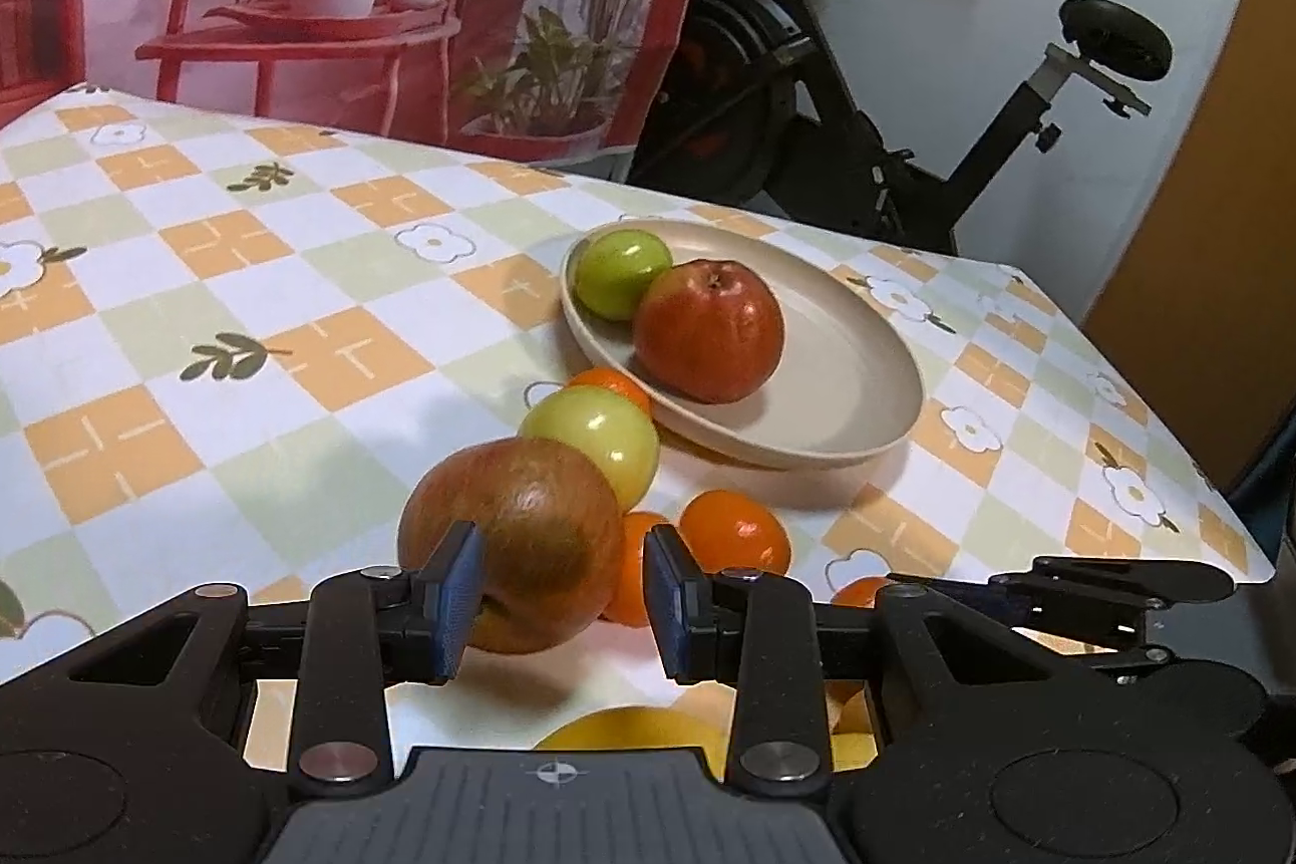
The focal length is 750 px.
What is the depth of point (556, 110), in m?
1.209
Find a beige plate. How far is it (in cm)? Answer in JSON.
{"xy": [844, 393], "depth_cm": 37.2}
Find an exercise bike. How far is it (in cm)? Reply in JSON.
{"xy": [726, 135], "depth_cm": 139.1}
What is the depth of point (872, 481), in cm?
32.8
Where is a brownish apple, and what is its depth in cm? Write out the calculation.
Position in the image: (710, 325)
Opposite edges: (646, 294), (778, 364)
Apparent size = sqrt((778 - 646)^2 + (364 - 294)^2) = 149 px
Actual size ≈ 6.5 cm
Distance from the camera = focal length * actual size / apparent size = 750 * 6.5 / 149 = 32.7 cm
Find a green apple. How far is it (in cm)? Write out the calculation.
Position in the image: (593, 420)
Opposite edges: (547, 397), (654, 476)
Apparent size = sqrt((654 - 547)^2 + (476 - 397)^2) = 133 px
Actual size ≈ 4.4 cm
Distance from the camera = focal length * actual size / apparent size = 750 * 4.4 / 133 = 24.8 cm
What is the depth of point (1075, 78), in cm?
110.8
